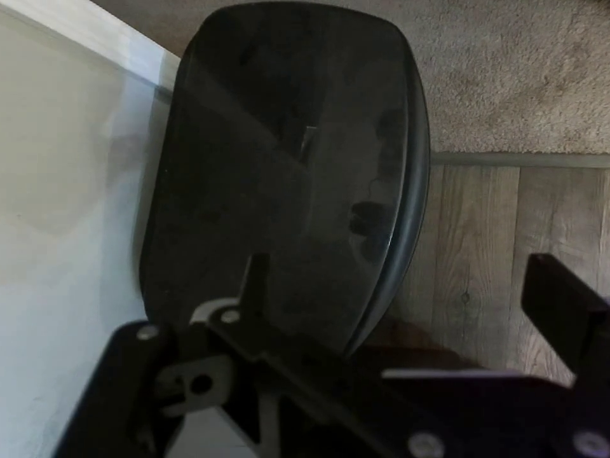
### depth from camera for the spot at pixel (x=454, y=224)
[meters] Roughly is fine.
1.00 m.

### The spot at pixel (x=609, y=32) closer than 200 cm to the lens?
Yes.

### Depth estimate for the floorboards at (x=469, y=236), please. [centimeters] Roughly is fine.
99 cm.

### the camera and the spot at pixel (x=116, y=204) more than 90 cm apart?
No.

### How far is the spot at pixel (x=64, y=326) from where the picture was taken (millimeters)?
560 mm.

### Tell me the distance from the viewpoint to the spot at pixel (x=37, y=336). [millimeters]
528 mm.

